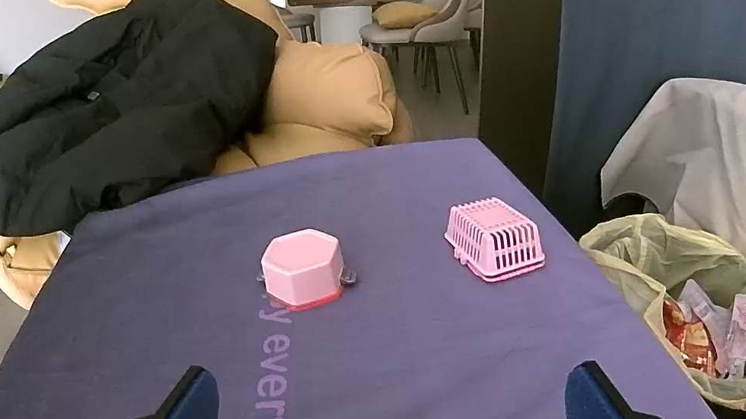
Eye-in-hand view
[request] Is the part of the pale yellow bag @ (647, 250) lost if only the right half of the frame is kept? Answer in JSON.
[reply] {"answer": "no"}
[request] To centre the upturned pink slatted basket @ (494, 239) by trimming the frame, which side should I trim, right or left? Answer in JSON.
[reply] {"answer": "left"}
